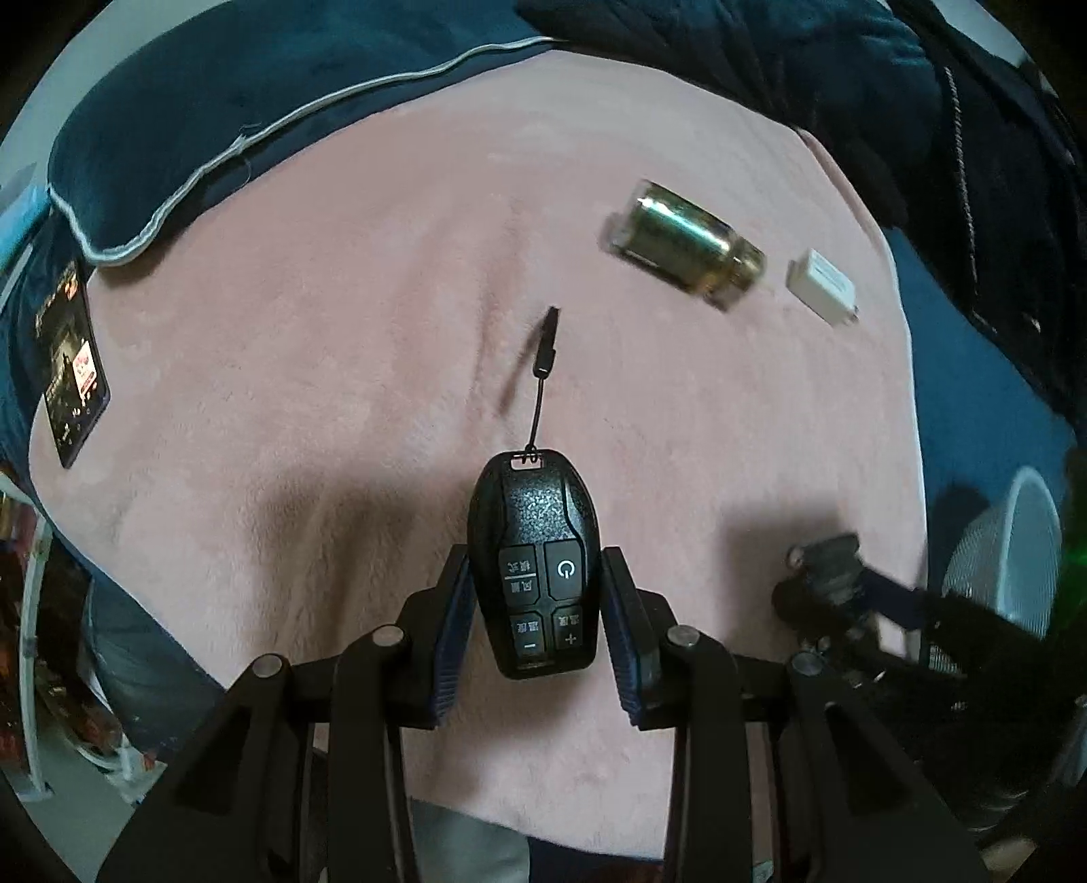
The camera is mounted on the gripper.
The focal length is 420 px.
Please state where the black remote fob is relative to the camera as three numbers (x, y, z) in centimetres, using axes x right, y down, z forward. -0.2, 2.1, 10.6
